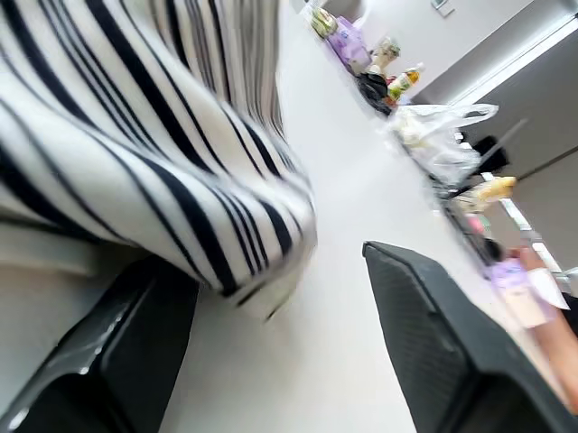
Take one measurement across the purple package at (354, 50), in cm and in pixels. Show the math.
Real span ≈ 12.6 cm
Endpoints: (338, 27), (365, 67)
Span in pixels = √((365 - 338)² + (67 - 27)²) = 48 px
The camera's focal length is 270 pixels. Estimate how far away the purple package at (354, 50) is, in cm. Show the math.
Distance = focal length × real span / span in pixels = 270 × 12.6 / 48 = 70.9 cm
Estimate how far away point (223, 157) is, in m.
0.083
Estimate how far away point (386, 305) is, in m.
0.082
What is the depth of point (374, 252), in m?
0.088
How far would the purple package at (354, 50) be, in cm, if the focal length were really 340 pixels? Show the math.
Distance = focal length × real span / span in pixels = 340 × 12.6 / 48 = 89.2 cm
